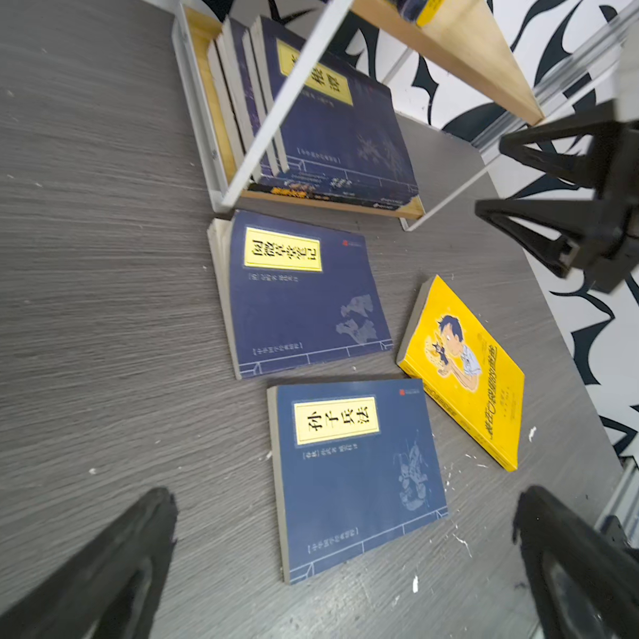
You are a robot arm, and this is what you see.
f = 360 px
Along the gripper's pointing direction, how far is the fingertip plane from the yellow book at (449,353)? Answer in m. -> 0.32 meters.
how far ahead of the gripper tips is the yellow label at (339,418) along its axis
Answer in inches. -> 7 inches.
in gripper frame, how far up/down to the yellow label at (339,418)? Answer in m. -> Down 0.14 meters.
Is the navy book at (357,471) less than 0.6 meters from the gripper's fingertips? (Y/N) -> Y.
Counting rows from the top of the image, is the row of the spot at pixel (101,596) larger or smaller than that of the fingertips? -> Larger.
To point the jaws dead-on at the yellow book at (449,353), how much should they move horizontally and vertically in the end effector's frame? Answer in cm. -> Right 14 centimeters and down 17 centimeters.
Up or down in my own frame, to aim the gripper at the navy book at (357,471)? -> Down.
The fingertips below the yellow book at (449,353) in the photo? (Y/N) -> Y.
